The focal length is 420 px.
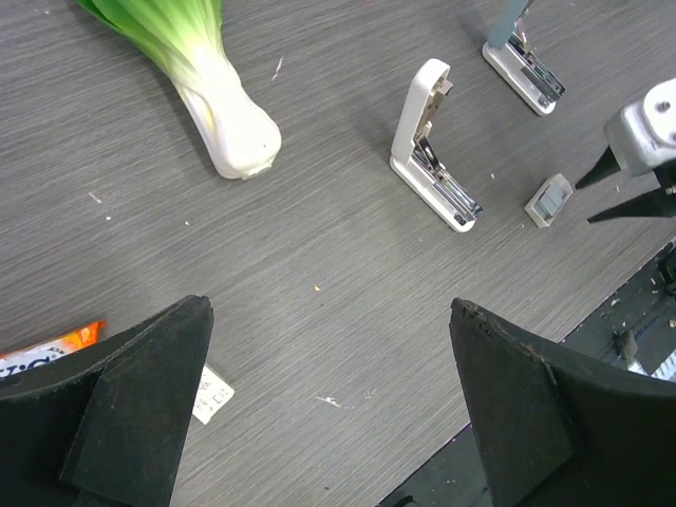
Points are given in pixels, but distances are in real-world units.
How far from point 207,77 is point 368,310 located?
0.738ft

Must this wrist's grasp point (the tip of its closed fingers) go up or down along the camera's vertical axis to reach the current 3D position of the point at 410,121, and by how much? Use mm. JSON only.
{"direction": "up", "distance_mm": 123}

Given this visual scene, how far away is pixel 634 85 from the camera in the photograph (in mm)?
526

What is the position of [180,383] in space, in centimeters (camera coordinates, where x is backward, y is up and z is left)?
(-11.8, -3.7, 4.6)

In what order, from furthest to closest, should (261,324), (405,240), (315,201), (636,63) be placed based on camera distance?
(636,63) → (405,240) → (315,201) → (261,324)

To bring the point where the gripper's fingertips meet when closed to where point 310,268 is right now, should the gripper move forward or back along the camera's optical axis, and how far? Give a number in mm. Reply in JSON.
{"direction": "forward", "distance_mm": 207}

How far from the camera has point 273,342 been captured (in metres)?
0.339

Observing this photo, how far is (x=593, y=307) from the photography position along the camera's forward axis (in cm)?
46.2

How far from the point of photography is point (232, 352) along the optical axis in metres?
0.328

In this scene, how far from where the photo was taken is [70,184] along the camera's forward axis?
0.988 ft

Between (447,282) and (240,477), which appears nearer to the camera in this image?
(240,477)

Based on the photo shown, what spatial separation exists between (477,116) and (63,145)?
0.379m

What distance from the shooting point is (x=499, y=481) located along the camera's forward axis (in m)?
0.105

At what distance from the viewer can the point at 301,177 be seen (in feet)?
1.187

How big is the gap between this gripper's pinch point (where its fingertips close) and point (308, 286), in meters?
0.206

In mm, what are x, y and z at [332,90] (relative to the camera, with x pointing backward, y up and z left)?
(-381, 152, 6)

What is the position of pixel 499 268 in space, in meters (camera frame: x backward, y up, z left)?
(-0.424, -0.013, -0.164)

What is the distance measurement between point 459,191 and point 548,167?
150 millimetres

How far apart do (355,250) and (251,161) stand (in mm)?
125

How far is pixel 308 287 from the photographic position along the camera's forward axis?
0.354 metres

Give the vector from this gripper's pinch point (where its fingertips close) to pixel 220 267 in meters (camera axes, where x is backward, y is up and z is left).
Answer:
(-0.182, 0.009, 0.091)

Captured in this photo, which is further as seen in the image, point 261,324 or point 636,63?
point 636,63

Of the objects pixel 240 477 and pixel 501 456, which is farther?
pixel 240 477

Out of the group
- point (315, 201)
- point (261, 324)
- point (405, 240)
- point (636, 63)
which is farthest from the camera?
point (636, 63)

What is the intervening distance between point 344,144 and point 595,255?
32.0 cm

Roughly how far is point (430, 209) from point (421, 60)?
154 mm

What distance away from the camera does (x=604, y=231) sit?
0.481 meters
